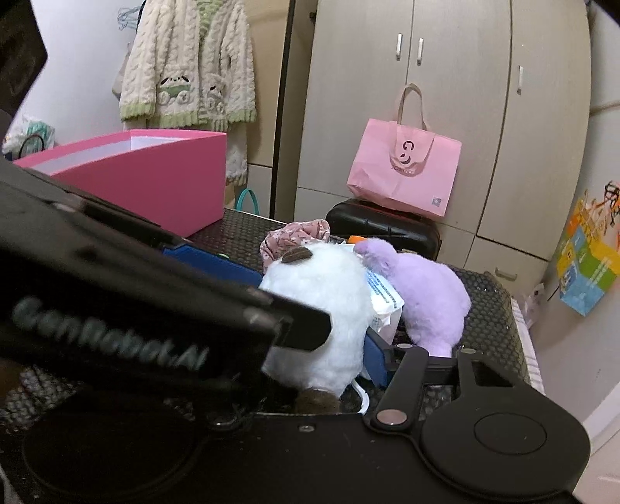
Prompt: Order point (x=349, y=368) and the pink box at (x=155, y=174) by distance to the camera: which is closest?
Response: point (x=349, y=368)

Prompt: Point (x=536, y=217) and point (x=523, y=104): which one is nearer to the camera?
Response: point (x=523, y=104)

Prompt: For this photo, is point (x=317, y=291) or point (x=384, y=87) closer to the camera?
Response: point (x=317, y=291)

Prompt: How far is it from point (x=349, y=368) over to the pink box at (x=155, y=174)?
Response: 0.227 metres

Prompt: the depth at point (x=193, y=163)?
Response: 0.272 metres

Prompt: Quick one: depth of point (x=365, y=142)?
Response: 0.834 metres

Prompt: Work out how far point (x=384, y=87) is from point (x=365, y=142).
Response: 0.225 metres

